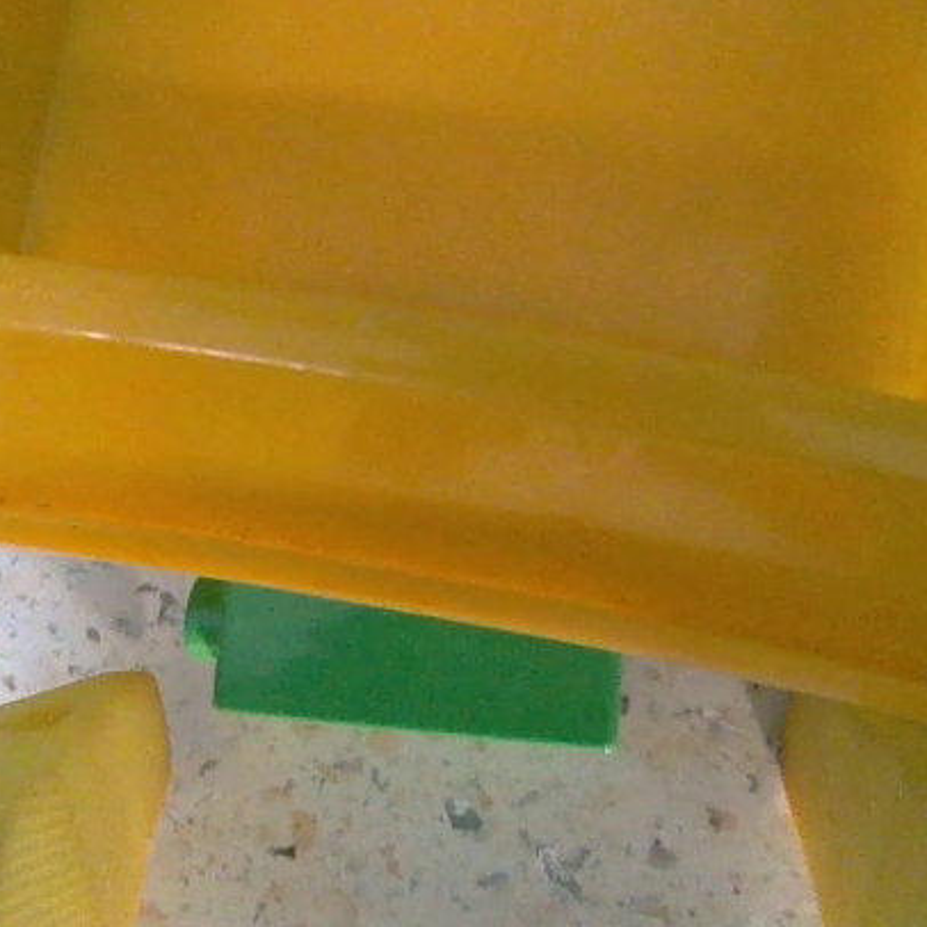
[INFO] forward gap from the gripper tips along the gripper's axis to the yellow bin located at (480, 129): 4 centimetres.
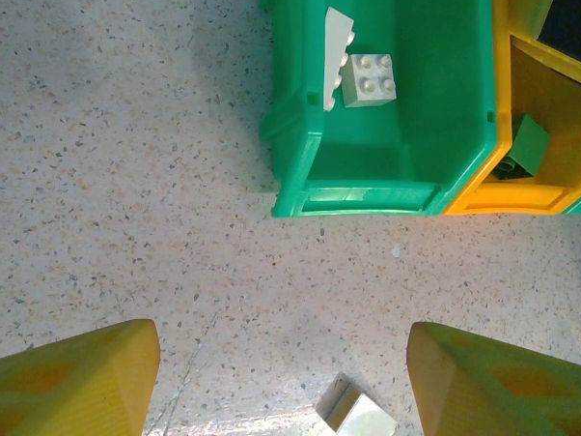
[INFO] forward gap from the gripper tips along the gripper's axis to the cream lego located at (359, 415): 9 centimetres.
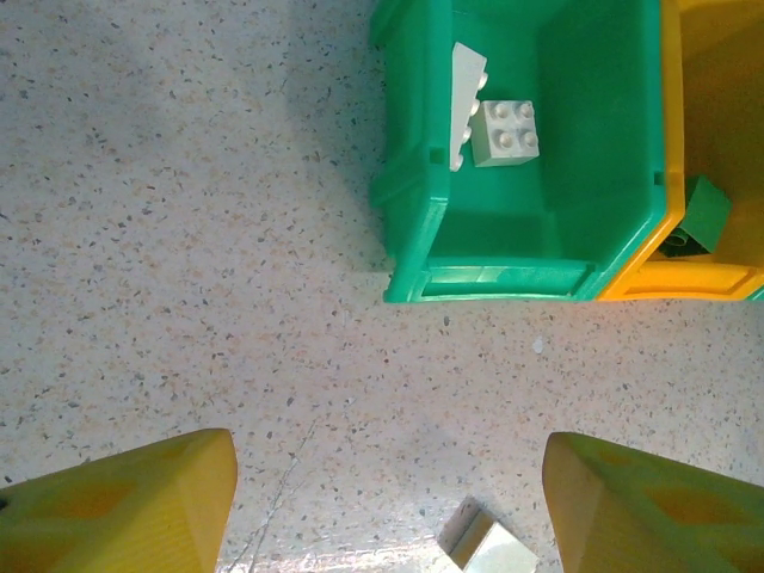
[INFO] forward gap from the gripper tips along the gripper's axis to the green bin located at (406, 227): 13 centimetres.
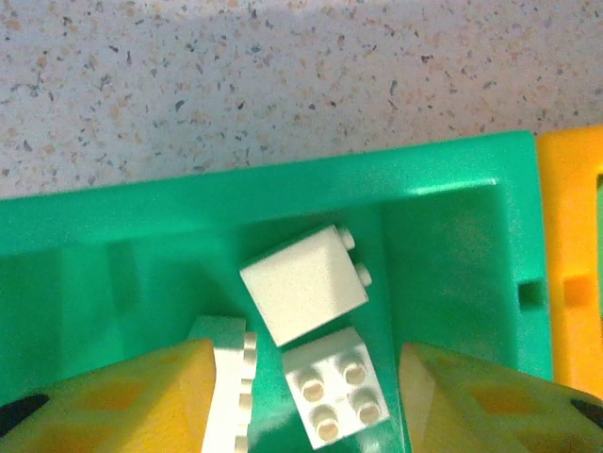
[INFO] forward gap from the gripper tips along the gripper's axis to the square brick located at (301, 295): 4 centimetres.
